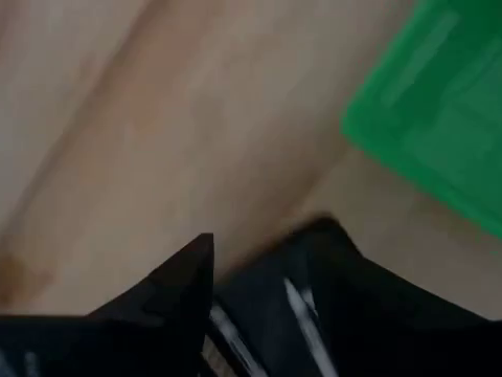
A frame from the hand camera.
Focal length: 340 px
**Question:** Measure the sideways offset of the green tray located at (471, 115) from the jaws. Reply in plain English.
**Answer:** 11.2 centimeters right to line up with the green tray located at (471, 115).

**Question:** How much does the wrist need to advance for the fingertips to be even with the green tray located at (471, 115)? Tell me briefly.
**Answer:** The green tray located at (471, 115): 7.9 centimeters.

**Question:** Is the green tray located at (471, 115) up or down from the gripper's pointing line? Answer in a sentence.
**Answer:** In gripper coordinates, the vertical direction toward the green tray located at (471, 115) is up.

